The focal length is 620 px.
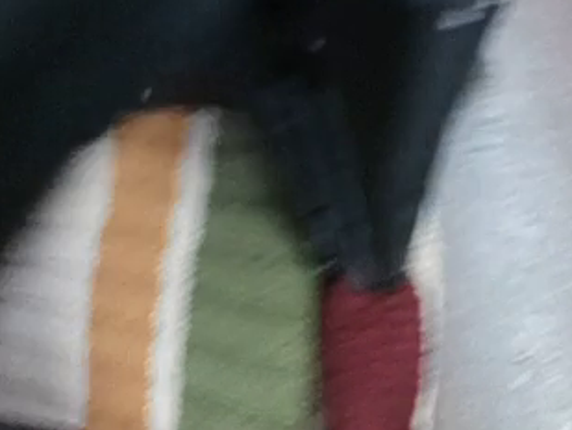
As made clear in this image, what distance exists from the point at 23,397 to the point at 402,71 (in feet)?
0.396

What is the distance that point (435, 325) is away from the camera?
5.66 inches

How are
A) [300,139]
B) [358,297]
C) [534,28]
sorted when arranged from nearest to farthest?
[300,139], [358,297], [534,28]

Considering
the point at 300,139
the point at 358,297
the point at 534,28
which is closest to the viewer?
the point at 300,139

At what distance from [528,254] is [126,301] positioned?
97mm

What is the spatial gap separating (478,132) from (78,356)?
11.2 cm

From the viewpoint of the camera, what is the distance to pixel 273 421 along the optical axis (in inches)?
5.34

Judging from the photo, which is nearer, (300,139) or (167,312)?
(300,139)

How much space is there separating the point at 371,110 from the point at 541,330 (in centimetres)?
8.5

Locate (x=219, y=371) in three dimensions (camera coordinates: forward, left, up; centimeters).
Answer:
(13.8, 1.6, -3.5)

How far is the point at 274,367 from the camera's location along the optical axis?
13.6cm

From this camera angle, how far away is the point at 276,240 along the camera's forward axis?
5.44 inches

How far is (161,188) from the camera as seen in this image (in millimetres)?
144

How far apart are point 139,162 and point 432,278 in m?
0.075

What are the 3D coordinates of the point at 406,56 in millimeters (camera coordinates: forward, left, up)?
(79, -16, 21)

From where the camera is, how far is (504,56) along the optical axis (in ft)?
0.498

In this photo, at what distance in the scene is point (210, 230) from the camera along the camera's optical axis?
0.142 meters

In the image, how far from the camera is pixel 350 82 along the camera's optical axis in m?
0.088

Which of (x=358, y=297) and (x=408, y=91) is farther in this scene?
(x=358, y=297)

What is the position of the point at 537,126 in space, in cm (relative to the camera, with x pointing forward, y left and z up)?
(14.9, -6.4, 2.2)

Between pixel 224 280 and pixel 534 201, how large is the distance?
78 millimetres

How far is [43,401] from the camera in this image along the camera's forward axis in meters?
0.142
